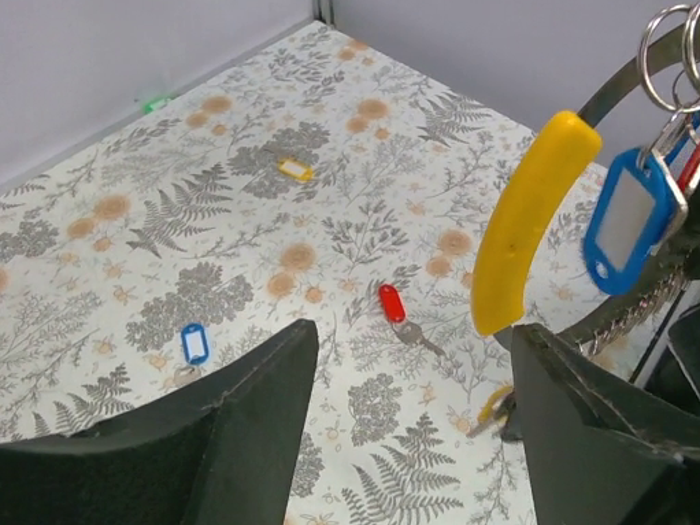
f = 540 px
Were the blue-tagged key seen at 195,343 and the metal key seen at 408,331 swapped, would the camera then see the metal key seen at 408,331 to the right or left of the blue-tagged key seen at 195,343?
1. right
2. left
2

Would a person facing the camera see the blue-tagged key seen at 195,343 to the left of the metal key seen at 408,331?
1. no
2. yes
1

